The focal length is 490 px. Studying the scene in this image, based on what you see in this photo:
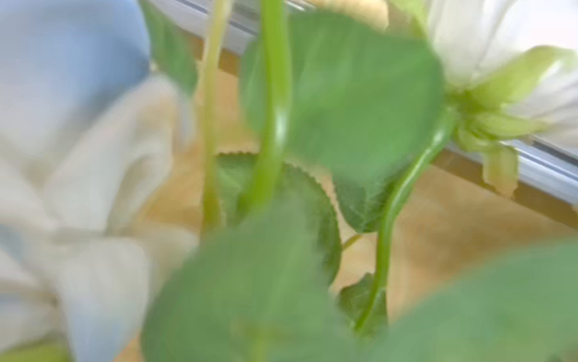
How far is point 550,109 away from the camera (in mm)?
143

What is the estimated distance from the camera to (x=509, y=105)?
0.143m

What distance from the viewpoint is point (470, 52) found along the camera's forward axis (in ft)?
0.459

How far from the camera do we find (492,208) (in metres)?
0.309

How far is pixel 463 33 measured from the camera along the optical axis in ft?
0.456

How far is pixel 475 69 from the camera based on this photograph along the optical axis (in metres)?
0.142

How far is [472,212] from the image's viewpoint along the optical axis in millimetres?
310

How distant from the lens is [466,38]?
0.139 meters

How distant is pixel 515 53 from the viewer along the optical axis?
5.39 inches
